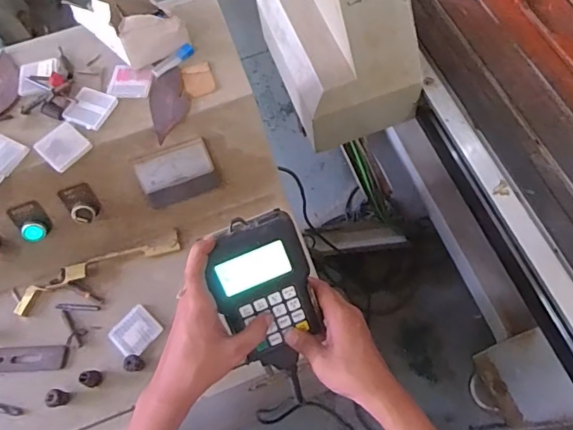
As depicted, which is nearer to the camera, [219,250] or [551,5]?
[219,250]

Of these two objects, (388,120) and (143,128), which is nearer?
(143,128)

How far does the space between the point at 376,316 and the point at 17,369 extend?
113.6cm

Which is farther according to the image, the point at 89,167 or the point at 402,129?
the point at 402,129

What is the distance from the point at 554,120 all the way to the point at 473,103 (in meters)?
0.169

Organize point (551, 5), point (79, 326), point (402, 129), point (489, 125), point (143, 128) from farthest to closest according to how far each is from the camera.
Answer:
point (402, 129) > point (551, 5) > point (489, 125) > point (79, 326) > point (143, 128)

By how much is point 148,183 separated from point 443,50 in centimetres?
75.3

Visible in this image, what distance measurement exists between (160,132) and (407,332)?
121.6 cm

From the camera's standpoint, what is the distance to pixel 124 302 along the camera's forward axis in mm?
676

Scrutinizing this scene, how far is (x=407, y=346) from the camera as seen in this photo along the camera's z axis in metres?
1.543

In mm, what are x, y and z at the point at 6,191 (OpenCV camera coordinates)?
(-361, -34, 616)

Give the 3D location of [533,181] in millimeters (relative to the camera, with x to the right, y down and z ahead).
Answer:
(490, -68, 882)

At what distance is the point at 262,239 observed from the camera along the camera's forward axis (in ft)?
1.545

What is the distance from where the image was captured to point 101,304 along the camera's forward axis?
678 millimetres

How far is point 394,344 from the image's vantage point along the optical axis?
5.109ft

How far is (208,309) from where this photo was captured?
46.8 centimetres

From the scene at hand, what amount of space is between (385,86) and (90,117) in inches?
23.45

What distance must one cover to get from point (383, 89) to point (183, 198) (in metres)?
0.508

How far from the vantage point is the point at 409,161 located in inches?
56.14

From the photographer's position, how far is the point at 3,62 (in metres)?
0.679

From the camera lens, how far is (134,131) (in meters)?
0.609

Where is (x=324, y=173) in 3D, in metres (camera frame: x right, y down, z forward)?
(0.145, -0.160, 1.715)

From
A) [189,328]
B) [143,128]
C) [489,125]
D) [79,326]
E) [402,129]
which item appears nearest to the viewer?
[189,328]
